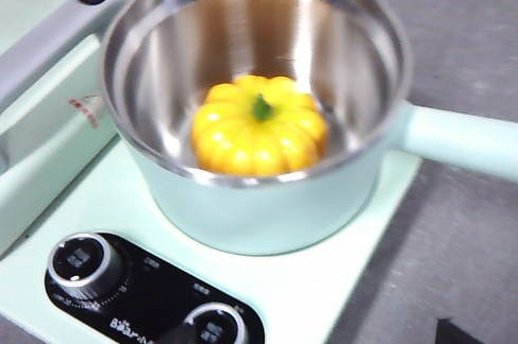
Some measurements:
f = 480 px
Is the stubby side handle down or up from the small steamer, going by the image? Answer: up
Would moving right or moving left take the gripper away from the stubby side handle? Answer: left
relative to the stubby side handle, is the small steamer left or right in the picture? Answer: left
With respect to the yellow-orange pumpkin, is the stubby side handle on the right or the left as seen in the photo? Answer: right
